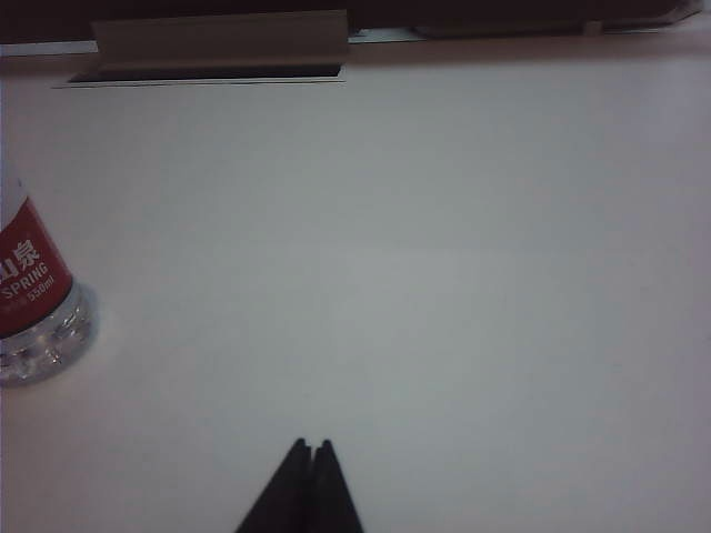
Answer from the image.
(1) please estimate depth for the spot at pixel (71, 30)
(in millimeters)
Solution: 759 millimeters or so.
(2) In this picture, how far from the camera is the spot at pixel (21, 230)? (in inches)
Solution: Looks like 9.3 inches.
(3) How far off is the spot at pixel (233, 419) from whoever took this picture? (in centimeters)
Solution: 24.2 centimeters, roughly.
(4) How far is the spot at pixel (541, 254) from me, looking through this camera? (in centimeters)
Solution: Close to 31.9 centimeters.
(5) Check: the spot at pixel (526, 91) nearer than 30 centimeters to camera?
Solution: no
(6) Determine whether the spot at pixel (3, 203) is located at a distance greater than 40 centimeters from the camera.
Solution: no
